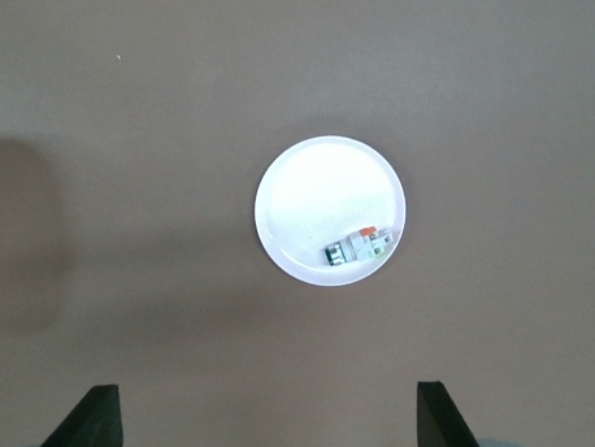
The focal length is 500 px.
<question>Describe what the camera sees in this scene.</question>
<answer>A round white plate sits on a plain grey-brown surface, with a small white device with orange and green parts lying on it. Two dark gripper fingers show at the bottom edge, and a soft shadow falls on the left.</answer>
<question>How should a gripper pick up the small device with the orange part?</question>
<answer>Grip its sides gently</answer>
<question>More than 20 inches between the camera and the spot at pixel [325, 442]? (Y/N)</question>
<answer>Y</answer>
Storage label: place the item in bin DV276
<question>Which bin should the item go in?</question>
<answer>DV276</answer>
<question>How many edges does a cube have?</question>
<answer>Twelve</answer>
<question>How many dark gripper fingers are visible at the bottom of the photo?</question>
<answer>Two</answer>
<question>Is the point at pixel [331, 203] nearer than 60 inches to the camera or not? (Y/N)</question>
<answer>Y</answer>
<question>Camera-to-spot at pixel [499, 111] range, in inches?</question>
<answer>24.0</answer>
